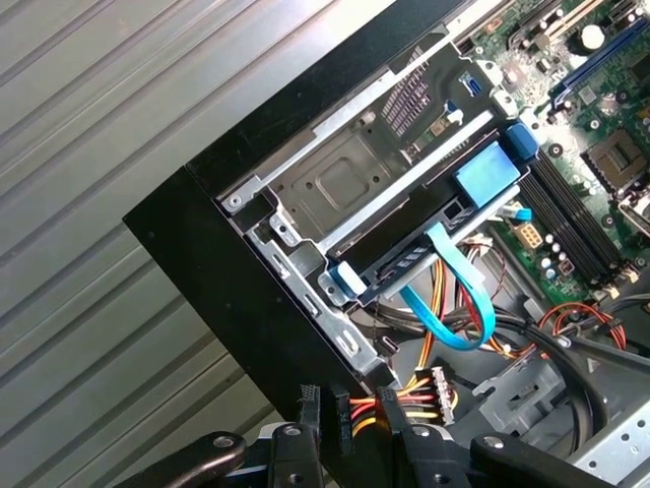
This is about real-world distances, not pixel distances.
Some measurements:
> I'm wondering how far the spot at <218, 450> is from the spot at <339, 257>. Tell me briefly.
11.2 centimetres or so.
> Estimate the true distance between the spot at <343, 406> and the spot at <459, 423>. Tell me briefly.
About 21.9 centimetres.
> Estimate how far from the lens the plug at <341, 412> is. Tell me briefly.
15.9 centimetres.
